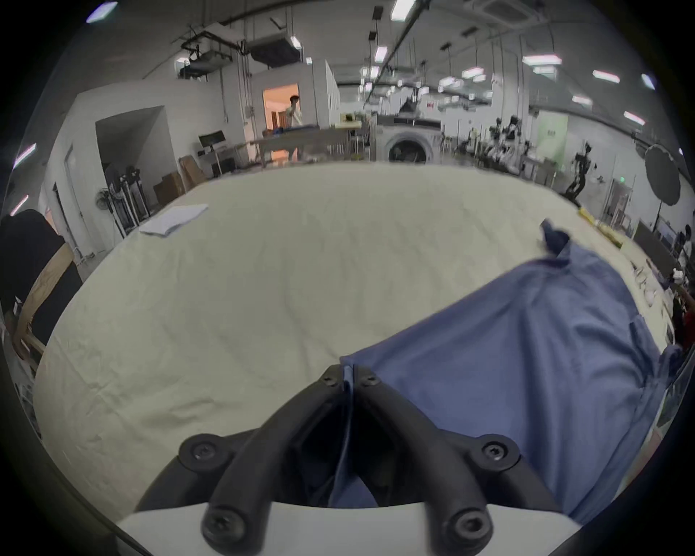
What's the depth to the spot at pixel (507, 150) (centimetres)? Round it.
300 centimetres
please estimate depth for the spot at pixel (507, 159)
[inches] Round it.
123 inches
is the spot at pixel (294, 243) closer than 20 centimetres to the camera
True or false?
false
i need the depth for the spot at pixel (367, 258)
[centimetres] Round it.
25 centimetres
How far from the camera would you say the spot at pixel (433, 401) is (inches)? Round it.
5 inches
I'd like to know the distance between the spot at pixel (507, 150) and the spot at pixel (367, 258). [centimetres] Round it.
524 centimetres
